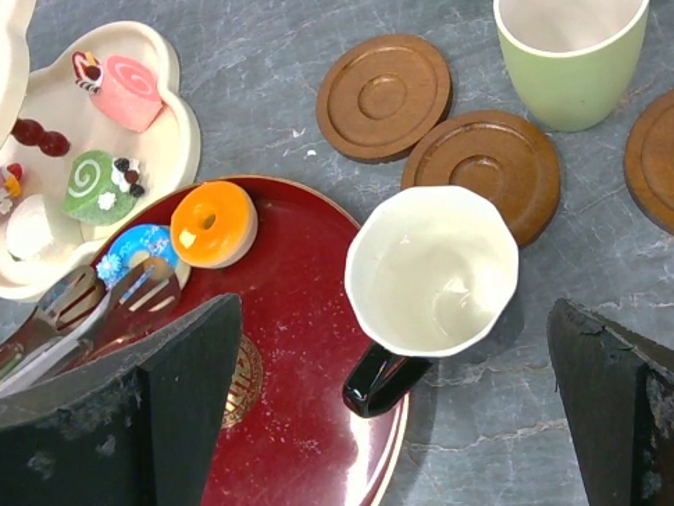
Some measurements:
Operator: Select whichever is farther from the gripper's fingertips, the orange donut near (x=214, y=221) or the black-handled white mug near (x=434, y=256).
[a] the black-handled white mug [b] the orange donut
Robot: b
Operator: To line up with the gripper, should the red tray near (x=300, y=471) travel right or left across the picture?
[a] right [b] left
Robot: a
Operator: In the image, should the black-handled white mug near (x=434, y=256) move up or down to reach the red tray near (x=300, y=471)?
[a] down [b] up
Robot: a
